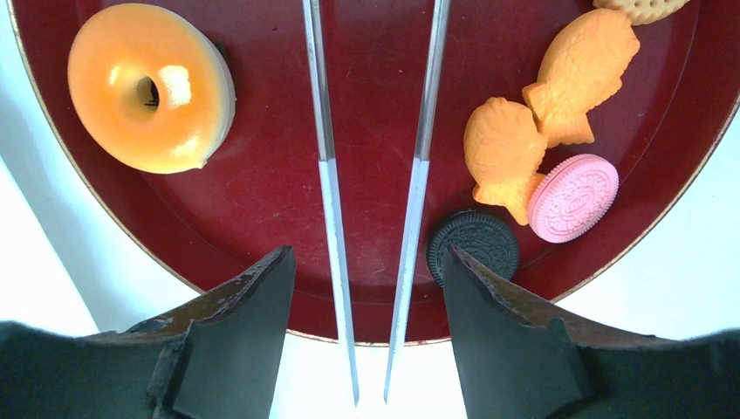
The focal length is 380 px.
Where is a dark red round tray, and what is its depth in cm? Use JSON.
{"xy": [207, 217], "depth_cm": 19.9}
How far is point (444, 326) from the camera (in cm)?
19.5
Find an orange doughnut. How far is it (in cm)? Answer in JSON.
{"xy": [161, 126], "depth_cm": 15.4}
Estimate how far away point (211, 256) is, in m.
0.20
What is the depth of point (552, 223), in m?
0.18
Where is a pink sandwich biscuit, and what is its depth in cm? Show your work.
Pixel: (574, 195)
Edge pixels: (540, 237), (604, 160)
Size in pixels = sqrt((604 - 540)**2 + (237 - 160)**2) = 100 px
Real size ~ 4.4 cm
Depth = focal length * real size / size in pixels = 380 * 4.4 / 100 = 16.7 cm
